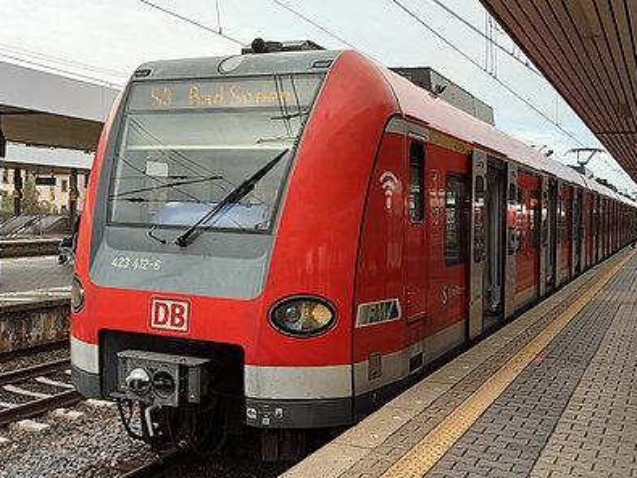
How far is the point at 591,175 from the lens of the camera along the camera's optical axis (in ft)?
88.7

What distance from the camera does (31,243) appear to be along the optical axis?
27167 millimetres

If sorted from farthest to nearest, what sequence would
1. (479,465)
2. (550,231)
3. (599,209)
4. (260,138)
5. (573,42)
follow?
(599,209), (550,231), (573,42), (260,138), (479,465)

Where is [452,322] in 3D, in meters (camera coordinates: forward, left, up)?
(7.40, -1.22, -0.76)

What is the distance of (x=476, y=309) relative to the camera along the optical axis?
827 centimetres

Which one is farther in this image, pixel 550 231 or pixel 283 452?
pixel 550 231

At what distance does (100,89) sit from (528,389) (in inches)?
407

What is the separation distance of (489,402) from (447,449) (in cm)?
129

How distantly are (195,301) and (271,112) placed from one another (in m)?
1.39

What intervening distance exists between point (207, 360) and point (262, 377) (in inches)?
15.3

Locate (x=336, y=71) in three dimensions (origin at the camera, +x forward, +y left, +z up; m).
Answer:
(5.46, -0.12, 1.12)

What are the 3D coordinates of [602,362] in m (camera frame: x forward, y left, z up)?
(8.11, -2.83, -1.23)

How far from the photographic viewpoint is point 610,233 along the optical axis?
28.0 m

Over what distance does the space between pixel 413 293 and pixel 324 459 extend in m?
1.89

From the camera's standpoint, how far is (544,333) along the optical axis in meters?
9.59

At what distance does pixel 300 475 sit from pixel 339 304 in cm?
118

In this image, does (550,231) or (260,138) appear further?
(550,231)

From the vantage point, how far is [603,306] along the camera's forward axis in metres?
13.3

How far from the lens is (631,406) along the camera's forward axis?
6.26 meters

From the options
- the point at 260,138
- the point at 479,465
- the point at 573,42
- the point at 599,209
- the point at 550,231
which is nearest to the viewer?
the point at 479,465

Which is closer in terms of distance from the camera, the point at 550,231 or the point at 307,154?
the point at 307,154

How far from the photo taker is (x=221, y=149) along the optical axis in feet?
18.3

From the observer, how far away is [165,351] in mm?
5448
